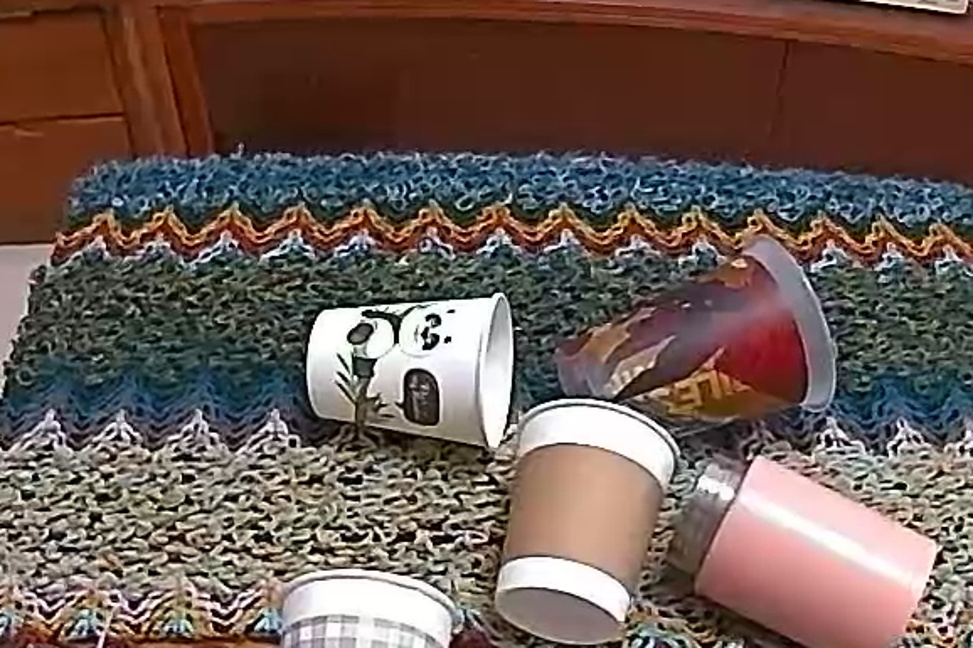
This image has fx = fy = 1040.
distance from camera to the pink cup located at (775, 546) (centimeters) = 39.9
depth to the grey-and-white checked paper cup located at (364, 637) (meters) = 0.372
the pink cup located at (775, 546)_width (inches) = 2.4
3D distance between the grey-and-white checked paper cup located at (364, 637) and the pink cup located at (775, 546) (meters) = 0.165
